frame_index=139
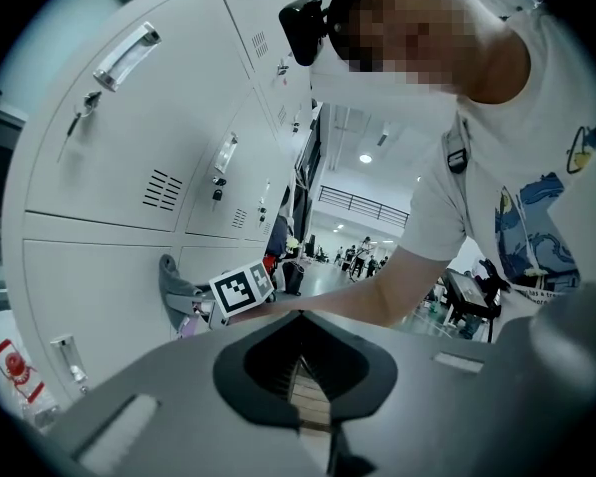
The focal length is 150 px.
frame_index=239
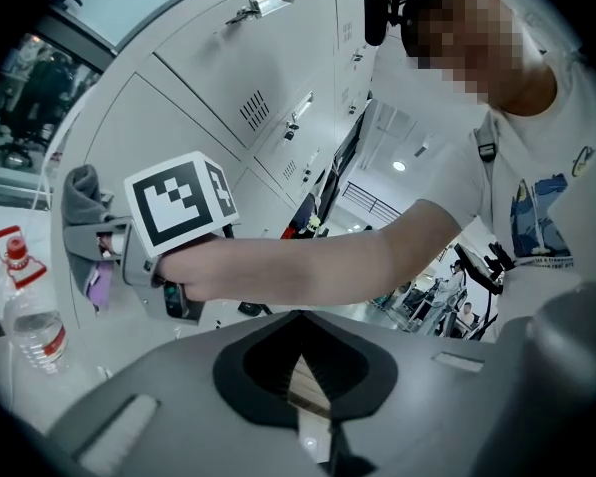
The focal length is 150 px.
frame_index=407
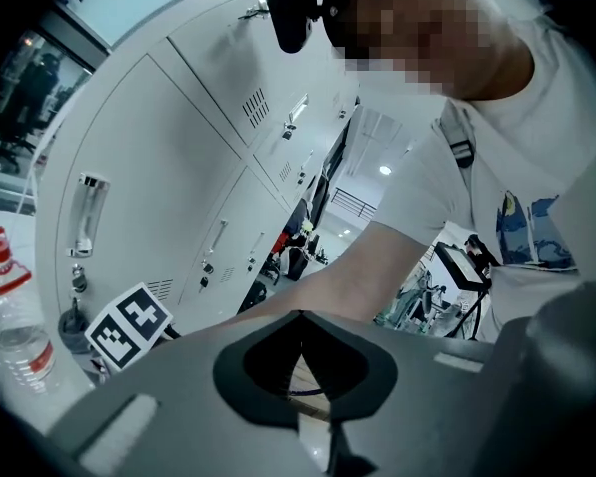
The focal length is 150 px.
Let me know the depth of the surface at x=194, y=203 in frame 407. 25.3 cm.
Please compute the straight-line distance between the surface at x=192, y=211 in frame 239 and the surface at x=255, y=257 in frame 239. 6.7 cm.
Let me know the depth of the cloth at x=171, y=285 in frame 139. 22.4 cm.
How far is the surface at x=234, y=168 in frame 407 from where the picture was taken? 29.8 cm.
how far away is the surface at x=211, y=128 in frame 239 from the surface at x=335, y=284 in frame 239 30.2 cm.
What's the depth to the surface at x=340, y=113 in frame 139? 381.6 cm.
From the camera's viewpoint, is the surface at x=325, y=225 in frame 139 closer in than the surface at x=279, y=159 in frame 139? Nope.
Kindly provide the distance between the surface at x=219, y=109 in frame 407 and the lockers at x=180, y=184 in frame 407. 13.9 cm.
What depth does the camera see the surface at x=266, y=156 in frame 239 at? 36.7 cm.
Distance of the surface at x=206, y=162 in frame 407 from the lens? 22.8 cm.
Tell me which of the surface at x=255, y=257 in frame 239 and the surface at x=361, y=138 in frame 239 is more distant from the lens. The surface at x=361, y=138 in frame 239.
